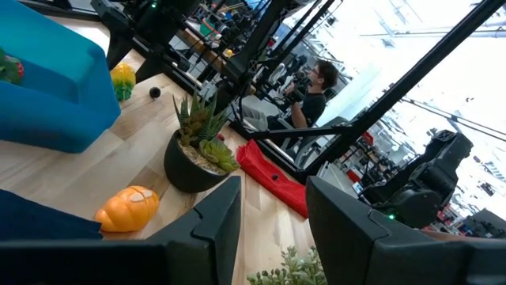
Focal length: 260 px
sideways + vertical offset from gripper axis to the dark blue cloth at (30, 221)
Use a full sentence.
Answer: You point straight at the dark blue cloth at (30, 221) after moving 19.0cm to the left and 7.1cm down.
What's the depth of the dark blue cloth at (30, 221) in this frame? Use a full sentence.
Answer: The camera depth at the dark blue cloth at (30, 221) is 20.3cm.
